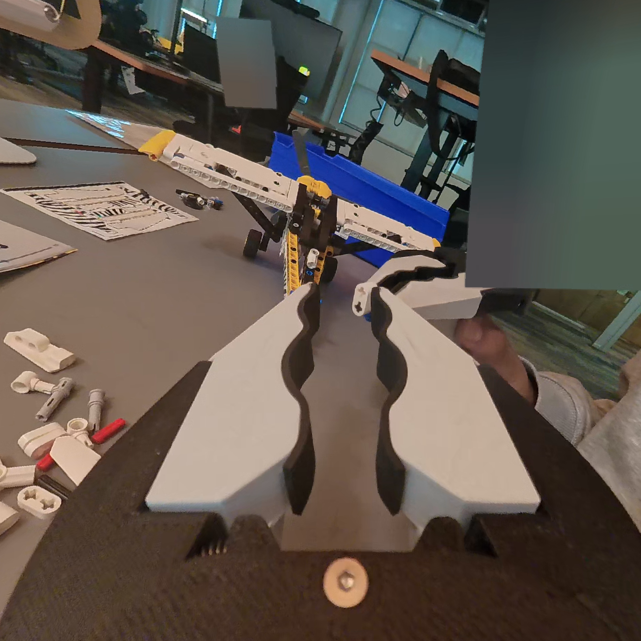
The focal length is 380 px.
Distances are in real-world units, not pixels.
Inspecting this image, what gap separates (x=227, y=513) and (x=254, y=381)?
3.2 centimetres

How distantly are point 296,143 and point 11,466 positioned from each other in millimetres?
357

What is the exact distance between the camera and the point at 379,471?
3.26 inches

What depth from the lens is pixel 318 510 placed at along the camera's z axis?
19.1 cm

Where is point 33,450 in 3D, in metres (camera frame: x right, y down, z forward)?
(-0.117, 0.053, 0.165)

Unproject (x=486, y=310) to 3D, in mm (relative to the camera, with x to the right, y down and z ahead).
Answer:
(95, -6, 204)

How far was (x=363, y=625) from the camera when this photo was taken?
0.045m

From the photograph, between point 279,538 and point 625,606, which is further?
point 279,538

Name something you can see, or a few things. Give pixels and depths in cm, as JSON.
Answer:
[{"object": "plane model", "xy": [292, 209], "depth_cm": 34.1}, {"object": "grey table", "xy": [147, 291], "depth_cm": 30.3}, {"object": "blue bin", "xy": [369, 189], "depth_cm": 52.9}]

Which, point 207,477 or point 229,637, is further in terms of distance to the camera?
point 207,477

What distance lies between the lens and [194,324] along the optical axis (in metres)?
0.289

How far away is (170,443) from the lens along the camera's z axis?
7.6 cm

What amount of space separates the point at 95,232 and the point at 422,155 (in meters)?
1.655

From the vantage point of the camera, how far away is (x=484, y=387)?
8.4cm

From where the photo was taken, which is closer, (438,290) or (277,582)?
(277,582)

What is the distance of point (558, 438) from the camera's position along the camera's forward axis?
0.071m

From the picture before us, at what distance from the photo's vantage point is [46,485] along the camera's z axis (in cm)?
15.7

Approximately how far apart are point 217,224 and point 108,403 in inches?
12.45
